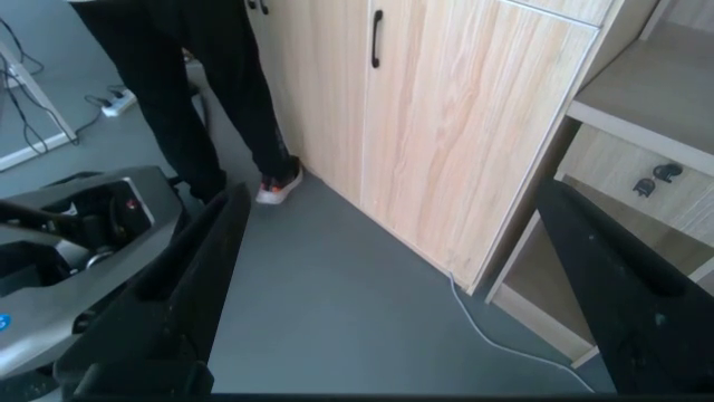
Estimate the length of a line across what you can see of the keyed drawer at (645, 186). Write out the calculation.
Physical size ≈ 9.6 cm
Edge pixels: (635, 207), (661, 155)
Apparent size = √((661 - 635)² + (207 - 155)²) = 58 px
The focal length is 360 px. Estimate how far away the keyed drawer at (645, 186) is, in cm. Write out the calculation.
Depth = focal length · physical size / apparent size = 360 · 9.6 / 58 = 59.6 cm
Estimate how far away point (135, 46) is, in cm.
77.1
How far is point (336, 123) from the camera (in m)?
1.012
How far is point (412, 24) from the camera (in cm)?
69.4
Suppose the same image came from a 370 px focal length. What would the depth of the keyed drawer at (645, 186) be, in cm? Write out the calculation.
Depth = focal length · physical size / apparent size = 370 · 9.6 / 58 = 61.2 cm
